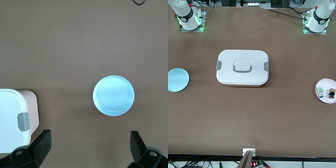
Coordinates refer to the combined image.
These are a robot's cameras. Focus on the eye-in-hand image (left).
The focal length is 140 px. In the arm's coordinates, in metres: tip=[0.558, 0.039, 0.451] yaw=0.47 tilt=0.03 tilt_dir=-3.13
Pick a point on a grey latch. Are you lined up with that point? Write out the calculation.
Grey latch: pixel (23, 121)
Going straight down, the gripper lands at: (100, 87)
Offset right in the picture ≈ -0.269 m
Offset up in the picture ≈ -0.100 m
Picture right, in the arm's axes = (cos(yaw), sin(yaw)) = (cos(0.47), sin(0.47)) = (0.892, 0.453)
Picture up, in the arm's axes = (-sin(yaw), cos(yaw)) = (-0.453, 0.892)
Move = offset right × picture right + offset up × picture up = -0.269 × (0.892, 0.453) + (-0.100) × (-0.453, 0.892) = (-0.195, -0.211) m
Target = tip + move = (0.558, 0.039) + (-0.195, -0.211) = (0.363, -0.172) m
Length of the move = √((-0.195)² + (-0.211)²) = 0.287 m
Lined up (within 0.02 m)? 0.287 ≥ 0.02, so no
